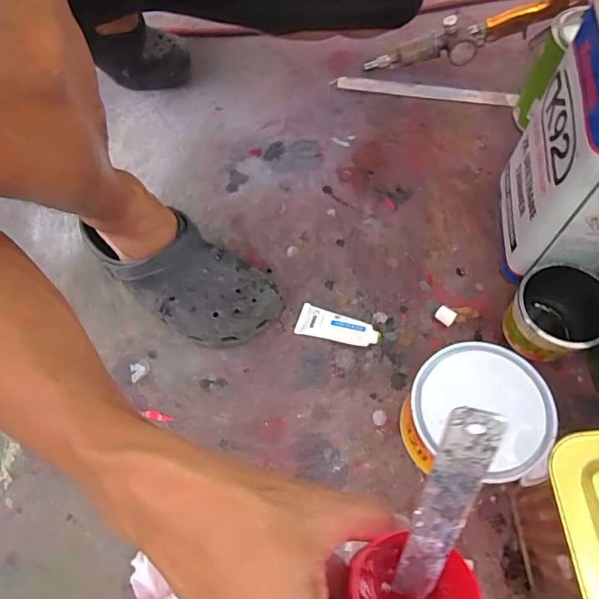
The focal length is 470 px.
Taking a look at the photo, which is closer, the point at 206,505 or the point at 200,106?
the point at 206,505

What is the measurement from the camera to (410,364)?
52.3 centimetres

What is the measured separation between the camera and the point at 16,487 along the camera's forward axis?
1.548 ft

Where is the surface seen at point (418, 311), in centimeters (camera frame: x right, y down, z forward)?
(14.1, 1.4, 55.6)

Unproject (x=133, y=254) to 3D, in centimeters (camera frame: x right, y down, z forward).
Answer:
(-18.2, -4.9, 51.2)

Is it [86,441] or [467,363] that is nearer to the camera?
[86,441]

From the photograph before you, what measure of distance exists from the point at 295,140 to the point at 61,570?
0.597 meters

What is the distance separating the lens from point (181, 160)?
67.1 centimetres

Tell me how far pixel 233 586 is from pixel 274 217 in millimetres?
482

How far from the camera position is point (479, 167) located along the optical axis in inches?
26.02

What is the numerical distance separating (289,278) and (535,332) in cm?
28.0

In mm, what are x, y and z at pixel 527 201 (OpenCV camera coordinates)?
(251, -108, 515)

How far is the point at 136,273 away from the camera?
20.14 inches

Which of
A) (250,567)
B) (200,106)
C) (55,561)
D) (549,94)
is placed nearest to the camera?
(250,567)

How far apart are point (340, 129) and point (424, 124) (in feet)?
0.427

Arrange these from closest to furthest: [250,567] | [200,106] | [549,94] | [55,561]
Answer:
[250,567] < [55,561] < [549,94] < [200,106]

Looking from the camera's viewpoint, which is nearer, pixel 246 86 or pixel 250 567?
pixel 250 567

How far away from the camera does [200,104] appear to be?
731 mm

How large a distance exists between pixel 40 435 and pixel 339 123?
0.611 metres

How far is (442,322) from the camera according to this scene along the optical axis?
0.544 m

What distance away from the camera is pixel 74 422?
22.6cm

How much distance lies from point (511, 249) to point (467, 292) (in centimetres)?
7.0

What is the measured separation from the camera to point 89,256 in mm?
630
